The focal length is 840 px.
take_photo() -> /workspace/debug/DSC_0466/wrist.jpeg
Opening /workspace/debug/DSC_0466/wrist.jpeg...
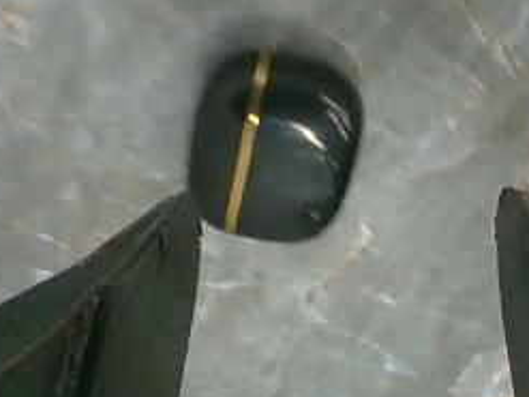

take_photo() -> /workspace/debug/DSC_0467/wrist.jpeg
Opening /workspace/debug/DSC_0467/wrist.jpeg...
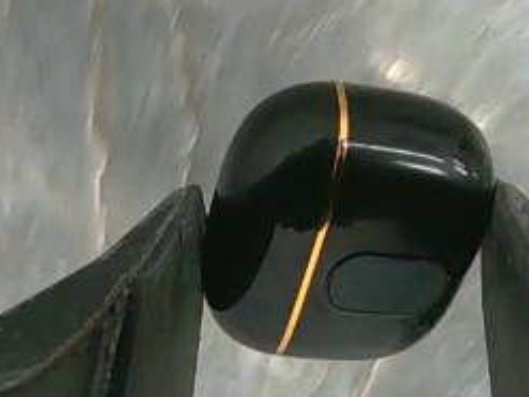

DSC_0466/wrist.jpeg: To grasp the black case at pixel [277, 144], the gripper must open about four centimetres.
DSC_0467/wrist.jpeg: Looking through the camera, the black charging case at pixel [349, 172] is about twelve centimetres away.
